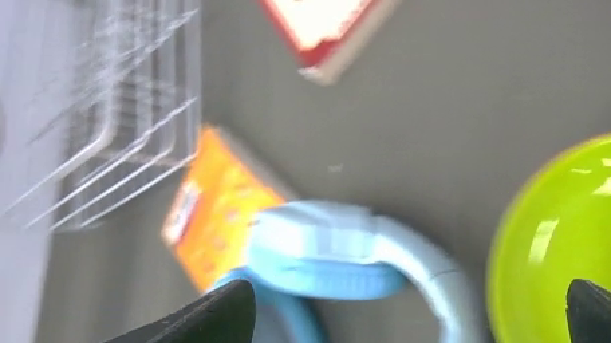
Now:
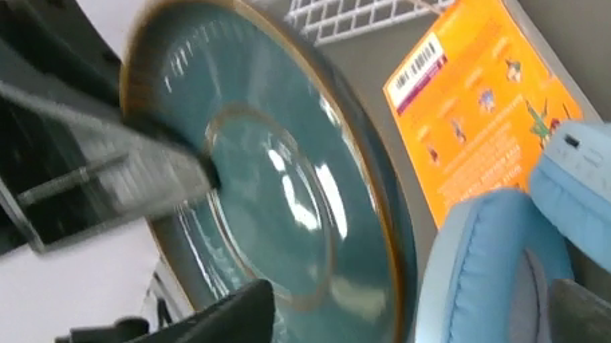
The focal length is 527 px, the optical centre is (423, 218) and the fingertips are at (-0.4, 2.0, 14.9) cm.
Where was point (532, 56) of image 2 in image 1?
[250, 177]
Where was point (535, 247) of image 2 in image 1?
[271, 303]
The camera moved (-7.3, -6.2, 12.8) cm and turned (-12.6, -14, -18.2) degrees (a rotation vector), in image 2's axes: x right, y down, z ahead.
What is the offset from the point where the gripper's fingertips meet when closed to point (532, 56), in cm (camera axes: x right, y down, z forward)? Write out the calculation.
In image 1: (250, 177)
Lens distortion: small
Without the rotation = (250, 177) rotated by (12.6, 14, 18.2) degrees = (418, 29)
Parallax in x = 418 − 532 = -114 px
Pixels from centre = 418 − 423 = -5 px
Depth = (focal length × move right − pixels from centre × move ahead) ÷ parallax = (527 × (-7.3) − (-5) × 12.8) ÷ (-114) = (-3847.1 − (-64)) ÷ (-114) = -3783.1 ÷ (-114) = 33.2 cm
Right of the camera = (x − centre x) × depth ÷ focal length = (532 − 423) × 33.2 ÷ 527 = 6.9 cm
Down from the camera = (y − centre y) × depth ÷ focal length = (56 − 218) × 33.2 ÷ 527 = -10.2 cm
From the fingertips = (right, down, depth) − fingertips = (6.9, -10.2, 33.2) − (-0.4, 2.0, 14.9) = (7.3, -12.2, 18.3) cm
Between the fingers? no
